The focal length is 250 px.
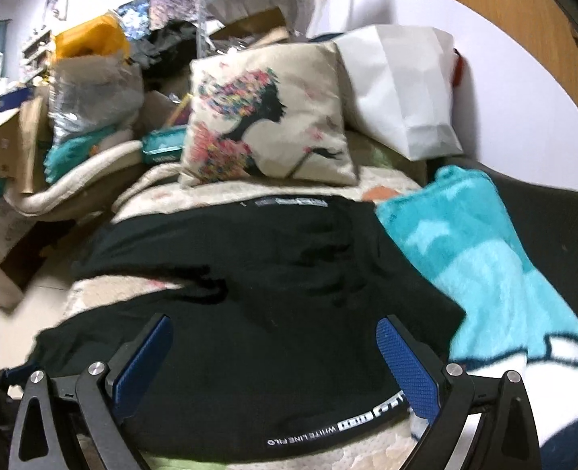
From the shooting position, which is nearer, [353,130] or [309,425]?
[309,425]

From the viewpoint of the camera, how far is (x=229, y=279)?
27.4 centimetres

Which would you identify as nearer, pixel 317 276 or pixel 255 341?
pixel 255 341

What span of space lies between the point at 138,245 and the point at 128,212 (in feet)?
0.564

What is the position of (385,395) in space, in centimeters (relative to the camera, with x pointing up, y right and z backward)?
(-13.9, 8.7, -17.2)

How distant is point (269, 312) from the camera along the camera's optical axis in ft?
0.821

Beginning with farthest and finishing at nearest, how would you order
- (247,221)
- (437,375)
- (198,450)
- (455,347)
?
(247,221) > (455,347) > (198,450) > (437,375)

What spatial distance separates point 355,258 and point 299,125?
0.290 m

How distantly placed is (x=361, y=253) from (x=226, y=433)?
26.3cm

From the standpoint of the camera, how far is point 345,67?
496mm

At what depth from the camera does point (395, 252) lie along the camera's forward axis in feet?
0.942

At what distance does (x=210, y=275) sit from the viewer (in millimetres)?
281

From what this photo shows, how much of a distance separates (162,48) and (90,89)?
0.399 metres

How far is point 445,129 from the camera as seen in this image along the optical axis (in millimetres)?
429

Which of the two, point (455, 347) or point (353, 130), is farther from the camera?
point (353, 130)

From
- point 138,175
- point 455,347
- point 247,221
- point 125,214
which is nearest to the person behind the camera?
point 455,347

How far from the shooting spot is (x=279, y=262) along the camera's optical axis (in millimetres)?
317

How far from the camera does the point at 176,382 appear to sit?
7.22 inches

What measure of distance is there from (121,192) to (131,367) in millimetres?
633

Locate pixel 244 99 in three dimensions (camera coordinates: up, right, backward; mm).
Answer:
(282, -89, -454)

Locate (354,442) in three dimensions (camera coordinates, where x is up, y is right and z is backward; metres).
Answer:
(-0.168, 0.057, -0.144)

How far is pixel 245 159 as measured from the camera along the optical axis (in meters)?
0.472

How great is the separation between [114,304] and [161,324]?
23.3 cm
